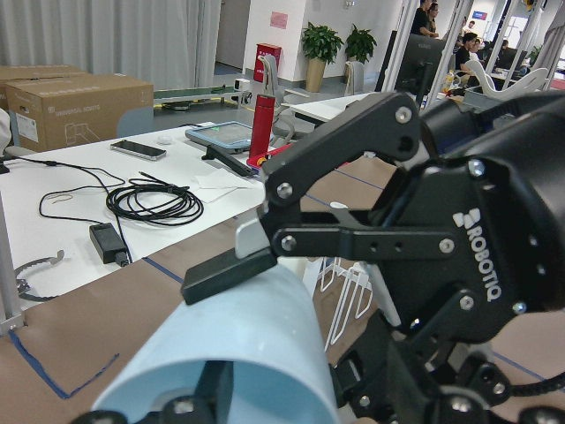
Could you tell me how far apart the spot at <103, 353> and the spot at <203, 277> really are?
46.3 centimetres
From the spot at <357, 211>, how far is the spot at <369, 162>?
126.1 centimetres
How far off is the spot at <103, 353> from whoever took this picture?
53.1 centimetres
Quick one: depth of the spot at <160, 272>?
69.3 centimetres
